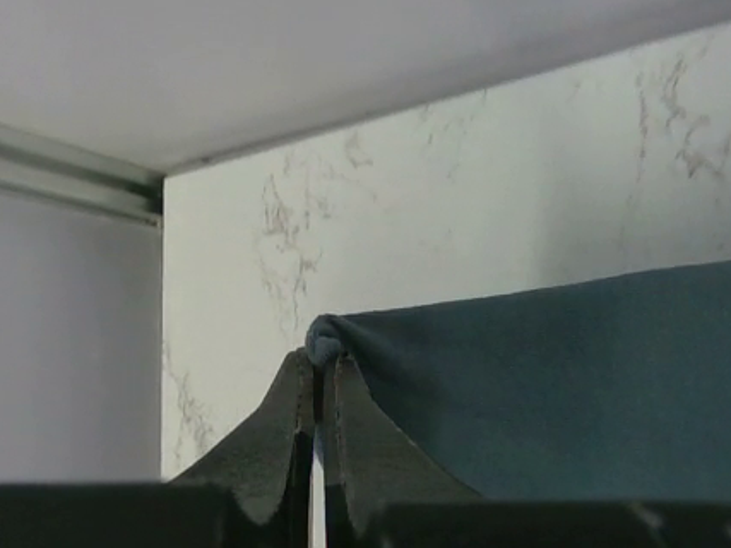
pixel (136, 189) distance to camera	41.3 cm
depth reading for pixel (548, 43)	27.2 cm
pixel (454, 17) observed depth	25.2 cm
